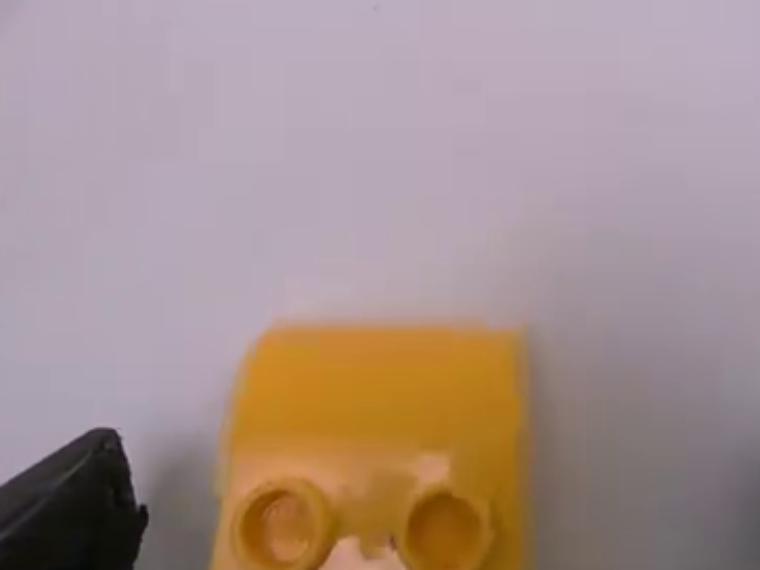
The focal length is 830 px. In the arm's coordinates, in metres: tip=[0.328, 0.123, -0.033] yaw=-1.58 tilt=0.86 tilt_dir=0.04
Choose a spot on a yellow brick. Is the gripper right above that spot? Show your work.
Yellow brick: pixel (384, 392)
Spot straight below the gripper: (460, 472)
Error right in the picture ~ -0.007 m
Error up in the picture ~ 0.007 m
Picture right, in the arm's axes = (cos(yaw), sin(yaw)) = (cos(-1.58), sin(-1.58)) = (-0.009, -1.000)
Picture up, in the arm's axes = (-sin(yaw), cos(yaw)) = (1.000, -0.009)
Move = error right * picture right + error up * picture up = -0.007 * (-0.009, -1.000) + 0.007 * (1.000, -0.009) = (0.007, 0.007) m
Goal = tip + move = (0.328, 0.123) + (0.007, 0.007) = (0.335, 0.130) m
Distance to move = sqrt(0.007**2 + 0.007**2) = 0.010 m
Lined up (within 0.02 m)? 0.010 < 0.02, so yes
